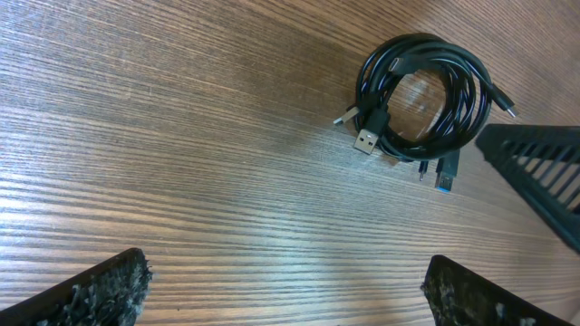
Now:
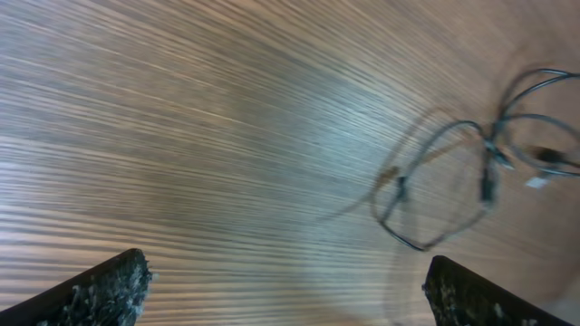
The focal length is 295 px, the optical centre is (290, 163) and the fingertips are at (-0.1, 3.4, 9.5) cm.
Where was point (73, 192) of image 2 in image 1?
[81, 162]
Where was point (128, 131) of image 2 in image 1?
[127, 101]
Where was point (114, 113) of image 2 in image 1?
[113, 84]
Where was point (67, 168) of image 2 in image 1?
[73, 139]
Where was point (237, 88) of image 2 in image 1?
[228, 55]
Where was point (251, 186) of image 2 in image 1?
[251, 156]
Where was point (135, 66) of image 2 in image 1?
[129, 37]
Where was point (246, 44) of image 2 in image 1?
[233, 11]
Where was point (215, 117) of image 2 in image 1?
[209, 85]
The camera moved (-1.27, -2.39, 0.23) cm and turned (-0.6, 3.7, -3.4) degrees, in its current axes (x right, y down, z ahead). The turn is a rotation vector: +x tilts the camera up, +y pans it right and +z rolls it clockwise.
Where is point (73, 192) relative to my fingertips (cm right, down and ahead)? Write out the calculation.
Match in image 1: (81, 162)
Lens distortion: small
With the camera's turn undone = (81, 162) rotated by (0.6, -3.7, 3.4) degrees = (51, 145)
Disparity in y = 145 - 192 = -47 px
Pixels from centre = 145 - 163 = -18 px
Depth = (focal length * move down - pixels from centre * move ahead) / disparity = (295 * (-2.39) - (-18) * 0.23) / (-47) = (-705.05 - (-4.14)) / (-47) = -700.91 / (-47) = 14.9 cm
Right of the camera = (x - centre x) * depth / focal length = (73 - 290) * 14.9 / 295 = -11.0 cm
Down from the camera = (y - centre y) * depth / focal length = (192 - 163) * 14.9 / 295 = 1.5 cm
Offset = (right, down, depth) - fingertips = (-11.0, 1.5, 14.9) - (-0.1, 3.4, 9.5) = (-10.9, -1.9, 5.4) cm
Between the fingers? no
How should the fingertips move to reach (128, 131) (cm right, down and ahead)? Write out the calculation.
Match in image 1: (127, 101)
Lens distortion: small
With the camera's turn undone = (127, 101) rotated by (0.6, -3.7, 3.4) degrees = (105, 85)
Disparity in y = 85 - 131 = -46 px
Pixels from centre = 85 - 163 = -78 px
Depth = (focal length * move down - pixels from centre * move ahead) / disparity = (295 * (-2.39) - (-78) * 0.23) / (-46) = (-705.05 - (-17.94)) / (-46) = -687.11 / (-46) = 14.9 cm
Right of the camera = (x - centre x) * depth / focal length = (128 - 290) * 14.9 / 295 = -8.2 cm
Down from the camera = (y - centre y) * depth / focal length = (131 - 163) * 14.9 / 295 = -1.6 cm
Offset = (right, down, depth) - fingertips = (-8.2, -1.6, 14.9) - (-0.1, 3.4, 9.5) = (-8.1, -5.0, 5.4) cm
Between the fingers? no
